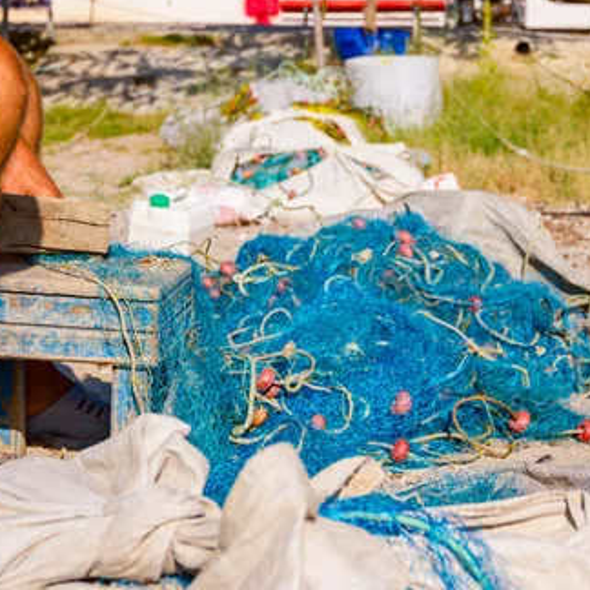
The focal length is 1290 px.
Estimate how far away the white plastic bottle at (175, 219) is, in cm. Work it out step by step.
Edges: (127, 223), (214, 223)
Real size: about 37.9 cm
Size in the image = 214 - 127 = 87 px
Depth = focal length * real size / size in the image = 1290 * 37.9 / 87 = 562.0 cm
